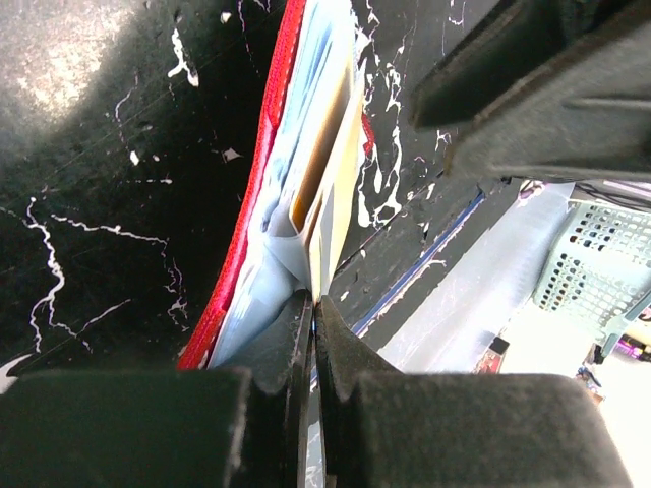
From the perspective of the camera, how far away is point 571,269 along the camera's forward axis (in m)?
0.729

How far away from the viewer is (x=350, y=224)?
0.215 meters

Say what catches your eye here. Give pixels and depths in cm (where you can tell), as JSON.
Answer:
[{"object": "tan credit card", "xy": [341, 168]}, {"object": "card holder", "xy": [242, 259], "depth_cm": 10.6}]

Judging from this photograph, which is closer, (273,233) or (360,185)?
(273,233)

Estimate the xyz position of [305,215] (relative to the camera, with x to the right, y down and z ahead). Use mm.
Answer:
(-4, -9, 116)

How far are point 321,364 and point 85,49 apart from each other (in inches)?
3.70

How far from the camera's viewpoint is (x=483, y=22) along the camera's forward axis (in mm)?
127

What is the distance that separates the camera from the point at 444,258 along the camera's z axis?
341 mm

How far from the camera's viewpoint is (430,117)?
13.7cm

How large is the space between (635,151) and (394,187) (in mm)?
121

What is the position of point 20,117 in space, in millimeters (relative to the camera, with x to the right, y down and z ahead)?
(-70, -31, 93)

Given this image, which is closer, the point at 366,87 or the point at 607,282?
the point at 366,87

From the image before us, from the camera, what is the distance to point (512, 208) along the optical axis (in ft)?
1.435

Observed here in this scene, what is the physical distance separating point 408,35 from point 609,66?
4.04 inches

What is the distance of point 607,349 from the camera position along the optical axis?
0.764m

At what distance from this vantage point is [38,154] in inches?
3.89

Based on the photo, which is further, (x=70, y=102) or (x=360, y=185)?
(x=360, y=185)
